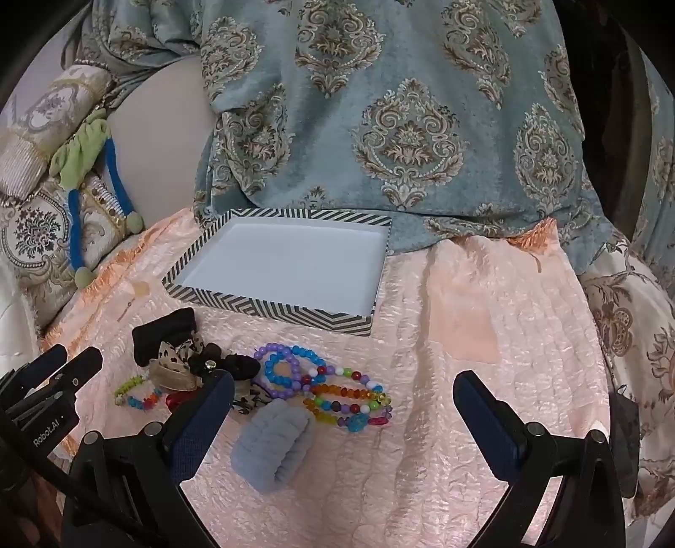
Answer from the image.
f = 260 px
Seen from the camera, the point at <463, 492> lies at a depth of sixteen centimetres.
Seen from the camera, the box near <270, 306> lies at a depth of thirty centimetres.
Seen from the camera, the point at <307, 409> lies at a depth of twenty-three centimetres.
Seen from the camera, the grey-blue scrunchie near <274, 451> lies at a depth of seventeen centimetres.
